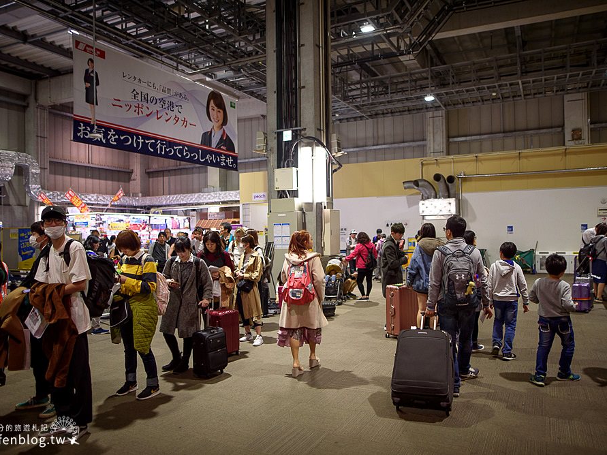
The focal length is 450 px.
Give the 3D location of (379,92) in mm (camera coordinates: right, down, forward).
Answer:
(3099, -5514, 18620)

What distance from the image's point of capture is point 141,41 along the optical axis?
10729 millimetres

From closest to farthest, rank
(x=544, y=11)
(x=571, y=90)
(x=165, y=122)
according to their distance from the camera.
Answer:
1. (x=165, y=122)
2. (x=544, y=11)
3. (x=571, y=90)

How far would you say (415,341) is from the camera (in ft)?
12.3

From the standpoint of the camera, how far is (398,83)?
17772mm

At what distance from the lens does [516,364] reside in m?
5.00

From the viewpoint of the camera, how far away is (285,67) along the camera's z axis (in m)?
8.85

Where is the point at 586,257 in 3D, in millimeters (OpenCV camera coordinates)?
(5390, 578, 8636)

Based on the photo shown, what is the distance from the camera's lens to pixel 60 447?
126 inches

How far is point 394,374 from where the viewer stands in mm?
3671

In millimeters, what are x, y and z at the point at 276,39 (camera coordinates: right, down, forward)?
(-537, -3708, 8957)

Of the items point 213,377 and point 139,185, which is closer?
point 213,377

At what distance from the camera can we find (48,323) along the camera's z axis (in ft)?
10.3

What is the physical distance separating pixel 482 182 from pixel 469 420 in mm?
13079

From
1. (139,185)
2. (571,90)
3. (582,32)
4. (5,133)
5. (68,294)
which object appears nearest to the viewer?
(68,294)

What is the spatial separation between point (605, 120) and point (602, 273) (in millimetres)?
11542

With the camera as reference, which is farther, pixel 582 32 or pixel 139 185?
pixel 139 185

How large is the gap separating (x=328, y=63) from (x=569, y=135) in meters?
13.0

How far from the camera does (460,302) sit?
3.84 metres

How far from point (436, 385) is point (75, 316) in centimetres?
270

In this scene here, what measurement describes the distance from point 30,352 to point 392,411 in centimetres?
299

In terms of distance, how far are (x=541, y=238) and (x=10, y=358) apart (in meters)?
14.9

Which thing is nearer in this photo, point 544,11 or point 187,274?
point 187,274
